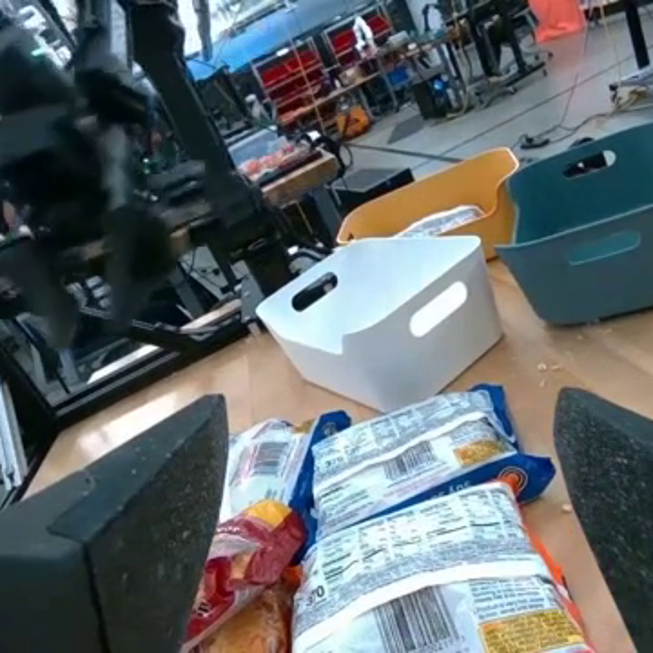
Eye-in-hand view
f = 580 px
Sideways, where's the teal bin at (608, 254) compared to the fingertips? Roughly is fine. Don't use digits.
right by seventeen centimetres
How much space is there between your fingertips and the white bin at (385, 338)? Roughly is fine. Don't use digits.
thirty-one centimetres
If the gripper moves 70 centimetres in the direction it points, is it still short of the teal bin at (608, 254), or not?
no
